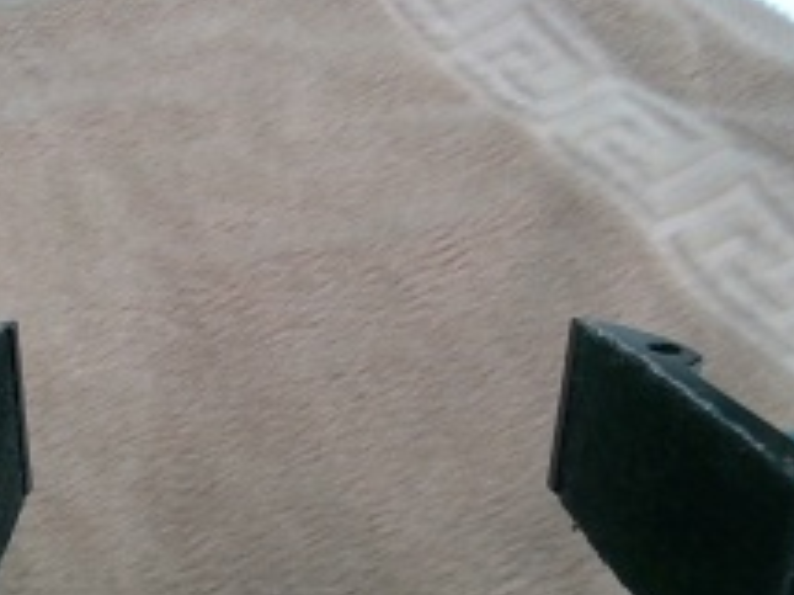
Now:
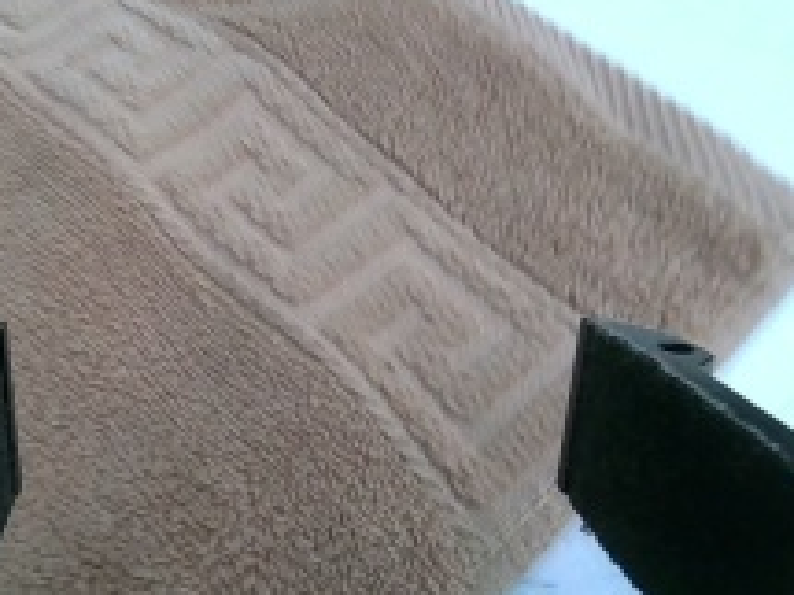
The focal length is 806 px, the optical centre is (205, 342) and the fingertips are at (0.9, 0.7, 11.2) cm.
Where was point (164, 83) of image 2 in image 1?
[673, 162]
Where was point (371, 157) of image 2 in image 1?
out of view
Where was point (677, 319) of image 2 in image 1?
out of view
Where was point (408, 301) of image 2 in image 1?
out of view
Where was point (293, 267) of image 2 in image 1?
[786, 326]
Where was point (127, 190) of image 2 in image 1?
[644, 241]
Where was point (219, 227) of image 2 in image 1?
[722, 283]
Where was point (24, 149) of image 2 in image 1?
[555, 195]
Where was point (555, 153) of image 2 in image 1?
out of view
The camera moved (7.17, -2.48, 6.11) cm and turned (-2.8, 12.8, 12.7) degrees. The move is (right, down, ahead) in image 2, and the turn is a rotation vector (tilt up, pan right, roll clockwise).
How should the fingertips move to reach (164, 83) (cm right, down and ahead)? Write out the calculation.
In image 1: (673, 162)
Lens distortion: small
Without the rotation = (673, 162) rotated by (2.8, -12.8, -12.7) degrees = (413, 66)
Parallax in x = 413 - 164 = 249 px
Pixels from centre = 413 - 205 = 208 px
Depth = (focal length * move right - pixels from centre * move ahead) / parallax = (806 * 7.17 - 208 * 6.11) / 249 = (5779.02 - 1270.88) / 249 = 4508.14 / 249 = 18.1 cm
Right of the camera = (x - centre x) * depth / focal length = (164 - 205) * 18.1 / 806 = -0.9 cm
Down from the camera = (y - centre y) * depth / focal length = (83 - 342) * 18.1 / 806 = -5.8 cm
Offset = (right, down, depth) - fingertips = (-0.9, -5.8, 18.1) - (0.9, 0.7, 11.2) = (-1.8, -6.5, 6.9) cm
Between the fingers? no
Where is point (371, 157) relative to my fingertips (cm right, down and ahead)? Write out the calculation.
In image 1: out of view, so can't triangulate
Estimated depth: about 16.7 cm
Right of the camera = (x - centre x) * depth / focal length = (371 - 205) * 16.7 / 806 = 3.4 cm
Down from the camera = (y - centre y) * depth / focal length = (157 - 342) * 16.7 / 806 = -3.8 cm
Offset = (right, down, depth) - fingertips = (3.4, -3.8, 16.7) - (0.9, 0.7, 11.2) = (2.5, -4.5, 5.5) cm
Between the fingers? no
